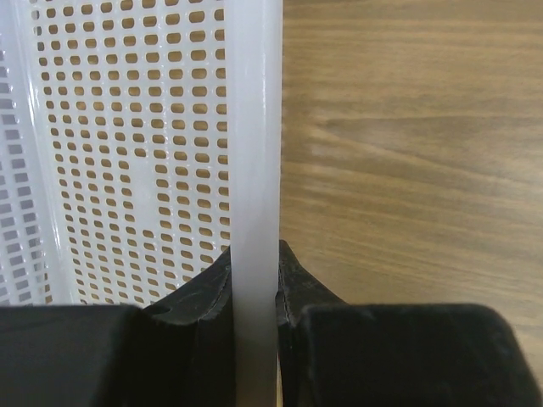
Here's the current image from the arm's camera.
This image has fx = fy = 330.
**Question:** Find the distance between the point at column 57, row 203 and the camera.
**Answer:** 0.269 metres

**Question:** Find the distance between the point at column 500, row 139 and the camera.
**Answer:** 0.166 metres

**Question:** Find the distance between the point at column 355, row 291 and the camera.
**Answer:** 0.208 metres

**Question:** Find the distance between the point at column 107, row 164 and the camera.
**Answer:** 0.241 metres

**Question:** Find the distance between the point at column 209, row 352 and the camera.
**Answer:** 0.063 metres

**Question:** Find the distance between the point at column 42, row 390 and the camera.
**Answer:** 0.029 metres

